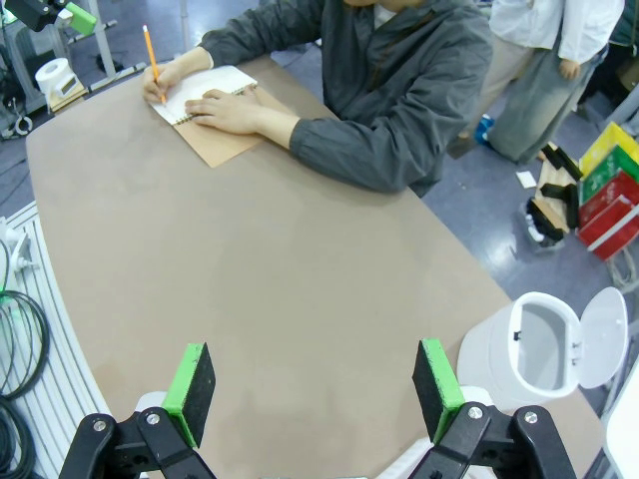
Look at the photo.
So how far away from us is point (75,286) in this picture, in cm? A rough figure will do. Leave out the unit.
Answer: 46
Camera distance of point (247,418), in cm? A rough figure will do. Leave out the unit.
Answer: 42
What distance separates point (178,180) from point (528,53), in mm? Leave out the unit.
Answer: 1558
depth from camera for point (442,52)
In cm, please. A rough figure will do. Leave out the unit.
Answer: 52
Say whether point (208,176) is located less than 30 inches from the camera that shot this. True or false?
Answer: true
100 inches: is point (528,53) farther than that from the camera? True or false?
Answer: false
